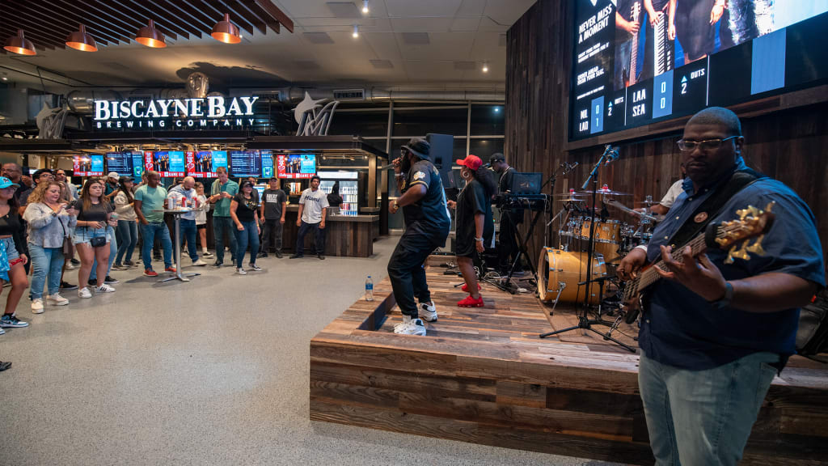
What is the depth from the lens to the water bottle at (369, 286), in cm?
348.4
